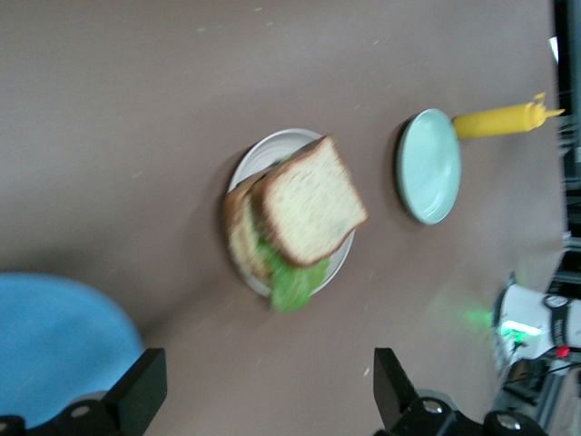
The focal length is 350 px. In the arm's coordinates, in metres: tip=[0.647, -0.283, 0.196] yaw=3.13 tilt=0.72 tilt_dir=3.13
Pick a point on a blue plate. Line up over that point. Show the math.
Blue plate: at (69, 342)
Where the gripper would land: (132, 278)
Gap right in the picture ≈ -0.055 m
Gap up in the picture ≈ -0.041 m
Picture right, in the arm's axes = (cos(yaw), sin(yaw)) = (cos(3.13), sin(3.13)) = (-1.000, 0.012)
Picture up, in the arm's axes = (-sin(yaw), cos(yaw)) = (-0.012, -1.000)
Move = gap right × picture right + gap up × picture up = -0.055 × (-1.000, 0.012) + (-0.041) × (-0.012, -1.000) = (0.055, 0.040) m
Target = tip + move = (0.647, -0.283) + (0.055, 0.040) = (0.702, -0.243) m
Length of the move = √(0.055² + 0.040²) = 0.068 m
Lined up to begin with (within 0.02 m)? 0.068 ≥ 0.02, so no
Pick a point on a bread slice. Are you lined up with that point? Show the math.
Bread slice: at (307, 203)
Where the gripper would land: (132, 278)
Gap right in the picture ≈ 0.156 m
Gap up in the picture ≈ 0.063 m
Picture right, in the arm's axes = (cos(yaw), sin(yaw)) = (cos(3.13), sin(3.13)) = (-1.000, 0.012)
Picture up, in the arm's axes = (-sin(yaw), cos(yaw)) = (-0.012, -1.000)
Move = gap right × picture right + gap up × picture up = 0.156 × (-1.000, 0.012) + 0.063 × (-0.012, -1.000) = (-0.157, -0.061) m
Target = tip + move = (0.647, -0.283) + (-0.157, -0.061) = (0.490, -0.344) m
Length of the move = √((-0.157)² + (-0.061)²) = 0.168 m
Lined up (within 0.02 m)? 0.168 ≥ 0.02, so no
